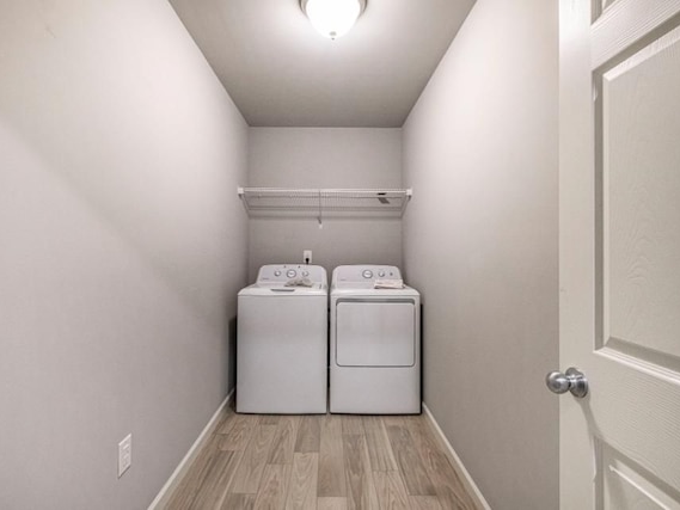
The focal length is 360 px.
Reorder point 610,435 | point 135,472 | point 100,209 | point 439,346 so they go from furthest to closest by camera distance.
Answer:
point 439,346
point 135,472
point 100,209
point 610,435

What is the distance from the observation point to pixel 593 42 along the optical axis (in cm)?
72

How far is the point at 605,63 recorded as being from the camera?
27.1 inches

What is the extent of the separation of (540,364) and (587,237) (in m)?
0.61

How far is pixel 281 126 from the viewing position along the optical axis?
3284 millimetres

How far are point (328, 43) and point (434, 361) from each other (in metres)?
2.01

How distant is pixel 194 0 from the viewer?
163 centimetres

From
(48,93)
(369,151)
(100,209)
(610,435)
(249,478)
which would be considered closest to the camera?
(610,435)

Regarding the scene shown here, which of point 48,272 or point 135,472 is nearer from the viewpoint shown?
point 48,272

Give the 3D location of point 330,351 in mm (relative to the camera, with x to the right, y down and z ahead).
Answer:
(-72, 705, 2614)

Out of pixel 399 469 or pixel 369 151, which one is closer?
pixel 399 469

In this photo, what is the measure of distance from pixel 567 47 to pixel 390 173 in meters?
2.59

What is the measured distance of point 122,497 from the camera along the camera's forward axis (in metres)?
1.26

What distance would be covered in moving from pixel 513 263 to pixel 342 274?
190 cm

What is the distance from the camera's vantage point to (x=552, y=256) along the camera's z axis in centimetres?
110

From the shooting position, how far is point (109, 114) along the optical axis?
1189 millimetres

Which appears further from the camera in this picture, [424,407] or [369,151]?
[369,151]

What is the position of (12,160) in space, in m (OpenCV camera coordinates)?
(-0.76, -0.22, 0.81)

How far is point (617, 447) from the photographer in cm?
67

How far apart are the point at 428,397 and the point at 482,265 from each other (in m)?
1.24

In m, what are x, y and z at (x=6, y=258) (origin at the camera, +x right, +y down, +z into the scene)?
(-0.76, 0.01, 0.80)

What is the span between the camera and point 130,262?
133 cm

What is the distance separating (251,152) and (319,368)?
6.66 ft
